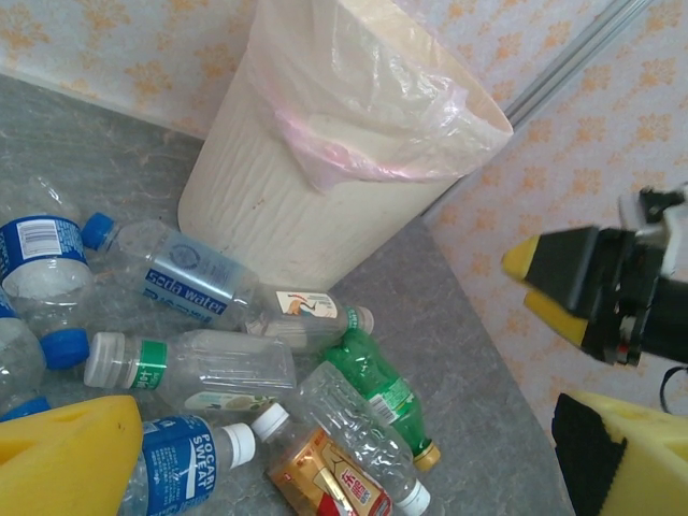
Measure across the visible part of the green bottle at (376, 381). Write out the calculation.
True size ≈ 15.7 cm
Edges: (342, 340), (439, 455)
Size in the image = sqrt((439 - 342)^2 + (455 - 340)^2) = 150 px
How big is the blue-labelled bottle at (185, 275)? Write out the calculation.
True size ≈ 15.6 cm
Edges: (85, 225), (246, 306)
Size in the image = sqrt((246 - 85)^2 + (306 - 225)^2) = 180 px
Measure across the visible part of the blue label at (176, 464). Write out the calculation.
True size ≈ 4.4 cm
Edges: (148, 467), (215, 462)
Size in the image = sqrt((215 - 148)^2 + (467 - 462)^2) = 67 px
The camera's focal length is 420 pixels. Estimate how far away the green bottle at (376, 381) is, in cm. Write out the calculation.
Depth = focal length * true size / size in the image = 420 * 15.7 / 150 = 44.0 cm
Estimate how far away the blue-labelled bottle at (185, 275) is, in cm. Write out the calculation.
Depth = focal length * true size / size in the image = 420 * 15.6 / 180 = 36.4 cm
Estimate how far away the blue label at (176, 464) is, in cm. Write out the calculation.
Depth = focal length * true size / size in the image = 420 * 4.4 / 67 = 27.6 cm
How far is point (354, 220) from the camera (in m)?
0.390
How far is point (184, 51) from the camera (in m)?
0.555
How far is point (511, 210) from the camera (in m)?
0.848
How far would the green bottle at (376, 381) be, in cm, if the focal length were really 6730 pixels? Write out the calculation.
Depth = focal length * true size / size in the image = 6730 * 15.7 / 150 = 704.4 cm
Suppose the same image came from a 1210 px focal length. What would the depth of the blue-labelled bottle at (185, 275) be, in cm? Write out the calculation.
Depth = focal length * true size / size in the image = 1210 * 15.6 / 180 = 104.9 cm
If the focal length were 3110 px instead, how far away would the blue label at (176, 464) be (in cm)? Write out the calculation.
Depth = focal length * true size / size in the image = 3110 * 4.4 / 67 = 204.2 cm
